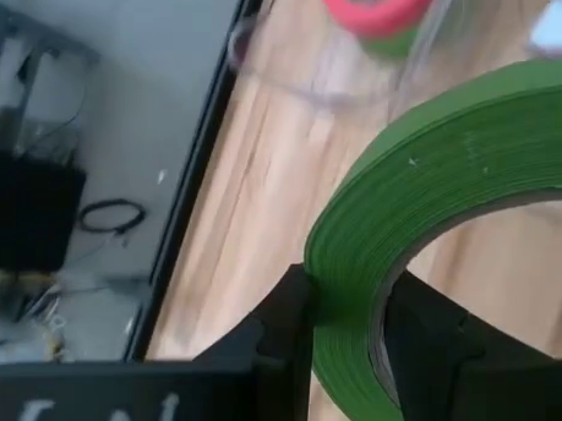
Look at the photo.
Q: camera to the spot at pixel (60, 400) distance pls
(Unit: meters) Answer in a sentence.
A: The spot at pixel (60, 400) is at a depth of 0.04 metres.
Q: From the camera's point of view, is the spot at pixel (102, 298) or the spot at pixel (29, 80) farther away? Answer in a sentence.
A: Checking the spot at pixel (29, 80) against the spot at pixel (102, 298), the farther from the camera turns out to be the spot at pixel (29, 80).
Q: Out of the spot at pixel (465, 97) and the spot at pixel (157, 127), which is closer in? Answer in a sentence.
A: Between the spot at pixel (157, 127) and the spot at pixel (465, 97), the nearer to the camera turns out to be the spot at pixel (465, 97).
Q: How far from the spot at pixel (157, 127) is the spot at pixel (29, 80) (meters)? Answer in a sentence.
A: The spot at pixel (29, 80) and the spot at pixel (157, 127) sit about 1.13 metres from each other.
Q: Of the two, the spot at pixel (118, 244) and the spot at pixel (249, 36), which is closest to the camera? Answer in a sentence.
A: Looking at the spot at pixel (118, 244) and the spot at pixel (249, 36), what sits nearer the lens is the spot at pixel (249, 36).
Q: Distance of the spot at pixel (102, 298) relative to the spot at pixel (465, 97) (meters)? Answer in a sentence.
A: The spot at pixel (465, 97) and the spot at pixel (102, 298) sit about 2.34 metres from each other.
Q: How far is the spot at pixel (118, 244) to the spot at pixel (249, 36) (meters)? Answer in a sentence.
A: The estimated distance from the spot at pixel (249, 36) to the spot at pixel (118, 244) is 2.05 metres.
